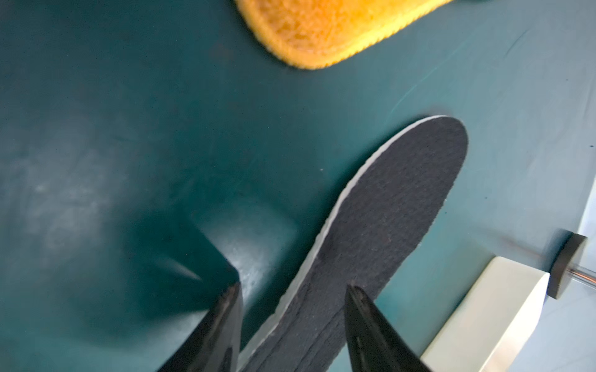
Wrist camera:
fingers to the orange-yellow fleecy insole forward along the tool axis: 2.2 centimetres
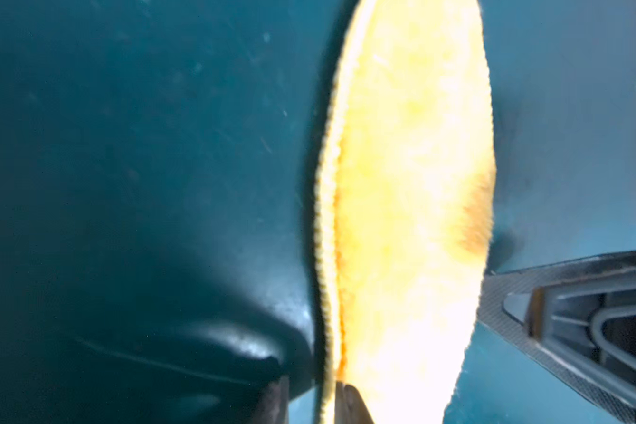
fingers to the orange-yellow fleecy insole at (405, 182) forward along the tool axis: 3.3 centimetres
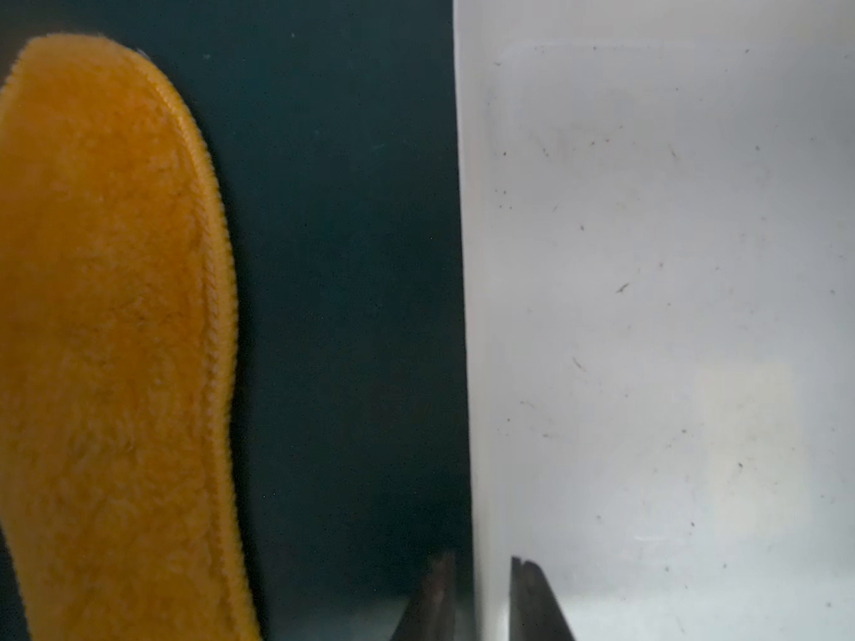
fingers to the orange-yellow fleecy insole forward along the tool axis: 5.0 centimetres
